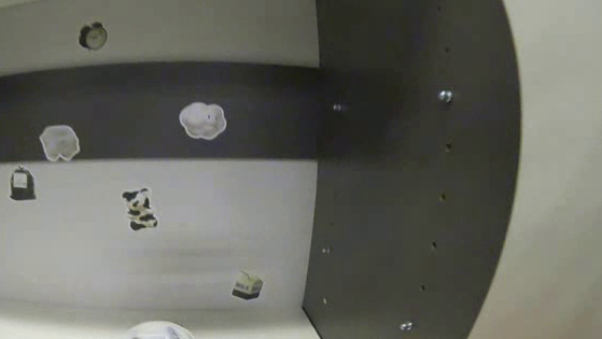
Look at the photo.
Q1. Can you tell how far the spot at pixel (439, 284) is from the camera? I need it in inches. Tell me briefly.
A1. 7.5 inches.

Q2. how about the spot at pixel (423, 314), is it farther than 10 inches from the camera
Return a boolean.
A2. false

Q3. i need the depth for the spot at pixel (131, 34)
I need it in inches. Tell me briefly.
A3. Maybe 12.8 inches.

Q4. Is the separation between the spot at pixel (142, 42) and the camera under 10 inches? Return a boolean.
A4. false

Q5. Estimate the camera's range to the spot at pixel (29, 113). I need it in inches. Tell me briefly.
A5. Roughly 11.6 inches.

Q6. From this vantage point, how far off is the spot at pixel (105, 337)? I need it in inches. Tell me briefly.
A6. The camera is 11.5 inches from the spot at pixel (105, 337).

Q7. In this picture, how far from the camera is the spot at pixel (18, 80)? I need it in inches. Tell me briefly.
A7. Depth: 11.2 inches.

